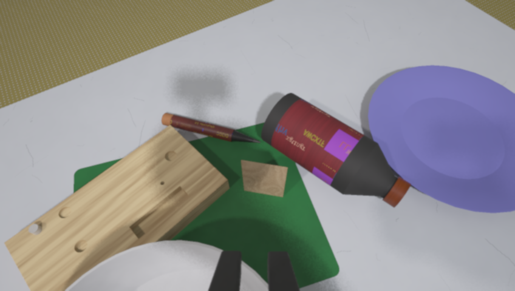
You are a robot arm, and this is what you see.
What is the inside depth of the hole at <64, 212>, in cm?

0.3

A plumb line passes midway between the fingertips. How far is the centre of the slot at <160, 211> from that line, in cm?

13.3

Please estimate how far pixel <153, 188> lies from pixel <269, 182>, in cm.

12.4

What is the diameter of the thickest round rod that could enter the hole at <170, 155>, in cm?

1.3

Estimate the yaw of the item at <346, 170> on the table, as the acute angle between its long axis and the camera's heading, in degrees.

50

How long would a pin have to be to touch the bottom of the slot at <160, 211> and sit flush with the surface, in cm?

1.0

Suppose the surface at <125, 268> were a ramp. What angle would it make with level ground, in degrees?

87

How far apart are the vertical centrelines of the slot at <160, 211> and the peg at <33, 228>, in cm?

12.1

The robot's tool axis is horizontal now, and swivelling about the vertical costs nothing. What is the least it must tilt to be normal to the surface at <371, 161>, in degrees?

56

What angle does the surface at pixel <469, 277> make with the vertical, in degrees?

90

